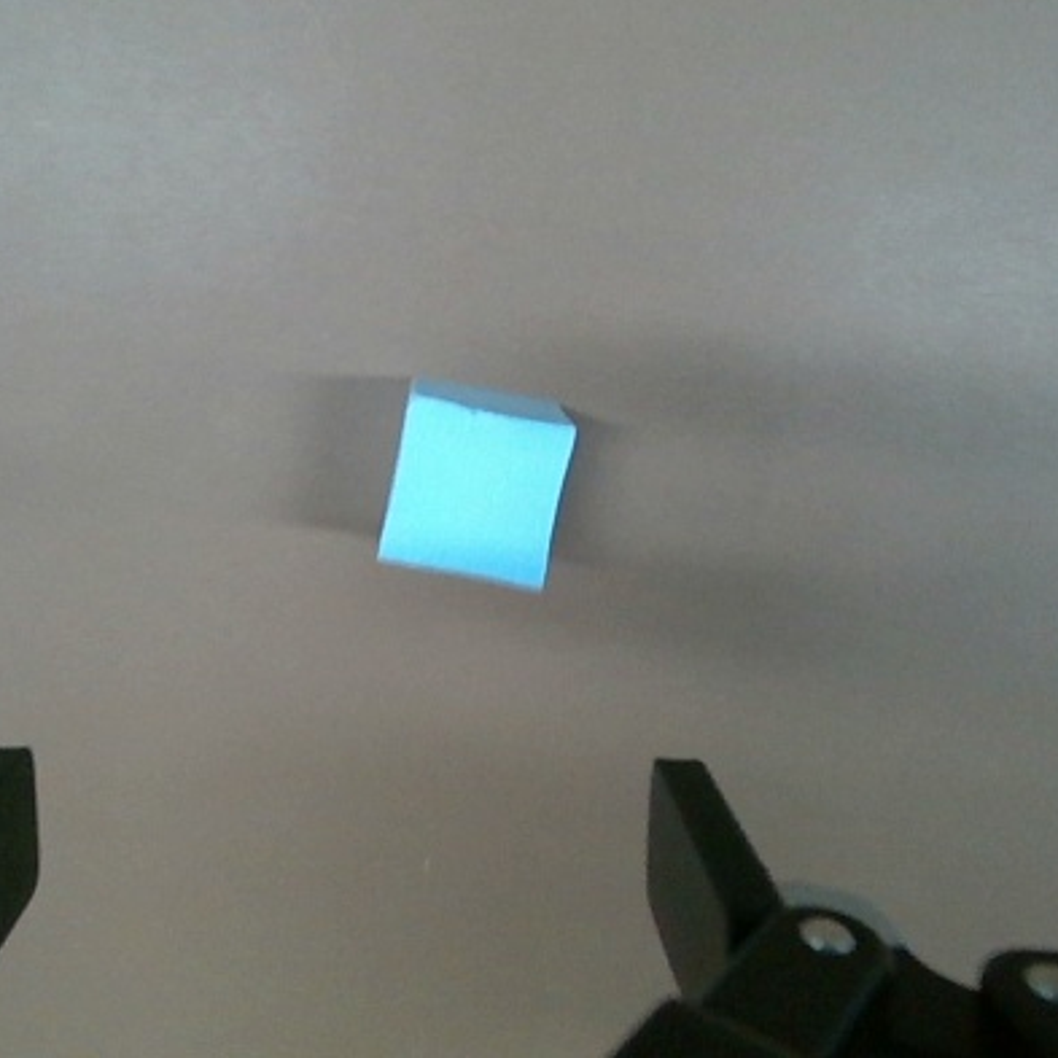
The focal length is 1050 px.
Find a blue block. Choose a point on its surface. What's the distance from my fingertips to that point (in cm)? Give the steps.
Where the fingertips would meet: pixel (344, 818), depth ~ 16.4 cm
Blue block: pixel (483, 464), depth ~ 36.3 cm
Ahead = object depth - fingertip depth = 36.3 - 16.4 = 19.9 cm
Right of the fingertips ~ 3.6 cm
Down from the fingertips ~ -4.8 cm
Distance = sqrt(ahead**2 + right**2 + down**2) = sqrt(19.9**2 + 3.6**2 + (-4.8)**2) = 20.8 cm
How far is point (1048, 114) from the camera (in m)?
0.40
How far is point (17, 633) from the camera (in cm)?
43.7
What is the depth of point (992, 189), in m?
0.40
